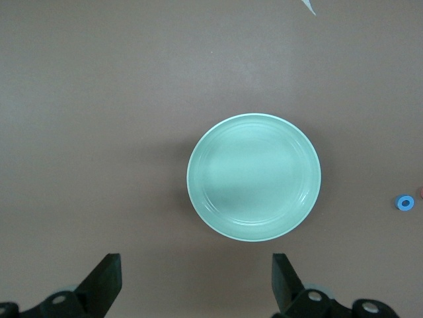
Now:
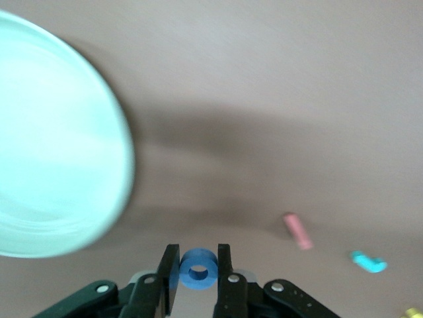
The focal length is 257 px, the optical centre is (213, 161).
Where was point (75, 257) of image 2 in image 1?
[286, 237]
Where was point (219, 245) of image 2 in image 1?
on the gripper
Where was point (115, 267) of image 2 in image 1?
[311, 238]
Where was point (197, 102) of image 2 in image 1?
[343, 125]
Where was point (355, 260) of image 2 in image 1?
out of view
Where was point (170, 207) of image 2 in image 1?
[339, 189]
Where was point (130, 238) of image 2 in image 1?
[318, 216]
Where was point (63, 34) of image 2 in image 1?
[265, 113]
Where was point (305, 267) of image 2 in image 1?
out of view
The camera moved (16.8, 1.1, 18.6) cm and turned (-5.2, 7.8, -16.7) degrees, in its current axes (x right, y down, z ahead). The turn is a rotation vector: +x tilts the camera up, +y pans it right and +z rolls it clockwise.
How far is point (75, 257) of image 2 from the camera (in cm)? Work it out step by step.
Match in image 1: (286, 237)
Lens distortion: small
Corrected for the turn = (286, 237) rotated by (5.2, -7.8, 16.7) degrees = (228, 223)
Shift in x = 228 - 75 = 153 px
Pixels from centre = 228 - 213 = 15 px
Depth = (focal length · move right - pixels from centre · move ahead) / shift = (257 · 16.8 - 15 · 18.6) / 153 = (4317.6 - 279) / 153 = 4038.6 / 153 = 26.4 cm
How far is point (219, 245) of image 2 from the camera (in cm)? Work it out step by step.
Match in image 1: it moves with the camera, so can't triangulate
Depth by eye ≈ 15.7 cm
